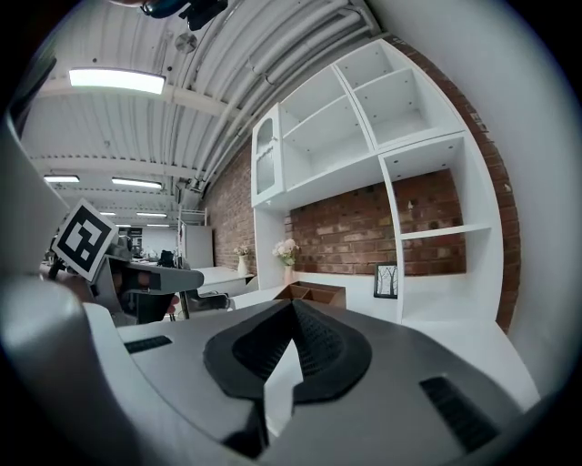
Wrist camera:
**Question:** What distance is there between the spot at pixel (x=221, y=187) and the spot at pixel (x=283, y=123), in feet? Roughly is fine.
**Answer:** 7 ft

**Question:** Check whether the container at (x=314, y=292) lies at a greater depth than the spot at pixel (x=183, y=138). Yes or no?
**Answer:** No

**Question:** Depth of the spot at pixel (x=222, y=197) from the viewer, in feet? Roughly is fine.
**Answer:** 7 ft

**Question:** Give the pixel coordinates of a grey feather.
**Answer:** Grey feather not found

